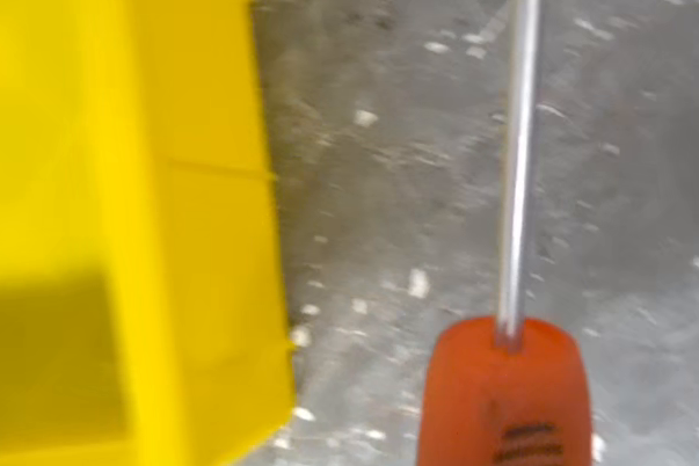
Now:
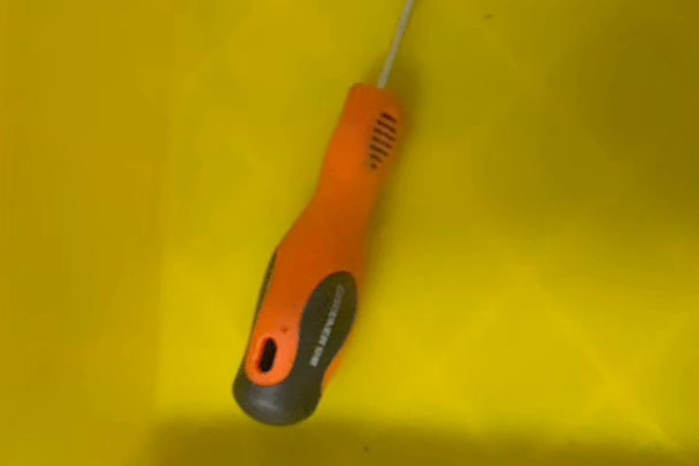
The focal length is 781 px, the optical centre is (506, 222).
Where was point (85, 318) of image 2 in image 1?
out of view
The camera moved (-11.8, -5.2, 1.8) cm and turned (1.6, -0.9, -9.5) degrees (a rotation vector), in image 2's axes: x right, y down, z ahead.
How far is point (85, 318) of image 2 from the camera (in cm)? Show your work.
Match in image 1: out of view, so can't triangulate
Depth ≈ 18.8 cm
